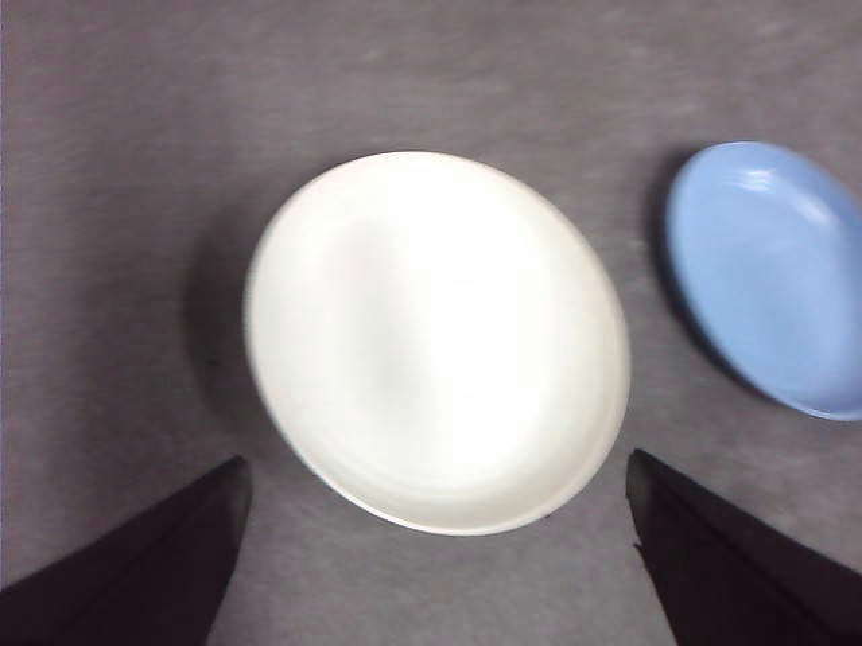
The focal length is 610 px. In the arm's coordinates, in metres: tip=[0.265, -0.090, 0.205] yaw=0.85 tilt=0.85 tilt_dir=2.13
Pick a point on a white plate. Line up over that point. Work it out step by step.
White plate: at (438, 341)
Going straight down, the gripper lands at: (318, 555)
Error right in the image ≈ 0.054 m
Error up in the image ≈ 0.110 m
Image right, in the arm's axes = (cos(yaw), sin(yaw)) = (cos(0.85), sin(0.85)) = (0.660, 0.751)
Image up, in the arm's axes = (-sin(yaw), cos(yaw)) = (-0.751, 0.660)
Move = error right × image right + error up × image up = 0.054 × (0.660, 0.751) + 0.110 × (-0.751, 0.660) = (-0.047, 0.113) m
New position = tip + move = (0.265, -0.090) + (-0.047, 0.113) = (0.218, 0.023) m
Length of the move = √((-0.047)² + 0.113²) = 0.122 m
Lined up already (within 0.02 m)? 0.122 ≥ 0.02, so no
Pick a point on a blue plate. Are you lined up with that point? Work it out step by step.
Blue plate: at (775, 276)
Going straight down, the gripper lands at: (318, 555)
Error right in the image ≈ 0.303 m
Error up in the image ≈ 0.192 m
Image right, in the arm's axes = (cos(yaw), sin(yaw)) = (cos(0.85), sin(0.85)) = (0.660, 0.751)
Image up, in the arm's axes = (-sin(yaw), cos(yaw)) = (-0.751, 0.660)
Move = error right × image right + error up × image up = 0.303 × (0.660, 0.751) + 0.192 × (-0.751, 0.660) = (0.056, 0.354) m
New position = tip + move = (0.265, -0.090) + (0.056, 0.354) = (0.321, 0.264) m
Length of the move = √(0.056² + 0.354²) = 0.358 m
Lined up (within 0.02 m)? 0.358 ≥ 0.02, so no
